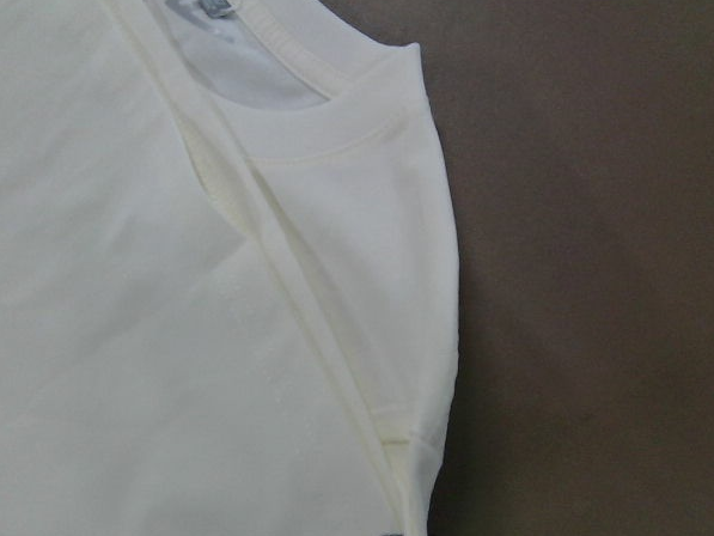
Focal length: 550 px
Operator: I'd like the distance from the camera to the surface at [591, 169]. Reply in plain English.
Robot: The distance between the camera and the surface at [591, 169] comes out to 20.7 centimeters.
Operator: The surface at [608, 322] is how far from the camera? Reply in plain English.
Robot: Relative to the camera, the surface at [608, 322] sits at a depth of 19.6 centimeters.
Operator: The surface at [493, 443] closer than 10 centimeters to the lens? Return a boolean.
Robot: False
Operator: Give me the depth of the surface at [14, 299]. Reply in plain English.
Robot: From the lens, the surface at [14, 299] is about 23.0 centimeters away.
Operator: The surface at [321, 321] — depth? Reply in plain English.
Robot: Seen from the camera, the surface at [321, 321] lies at a depth of 20.9 centimeters.
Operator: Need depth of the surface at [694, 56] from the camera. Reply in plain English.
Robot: The surface at [694, 56] sits 20.8 centimeters from the camera.
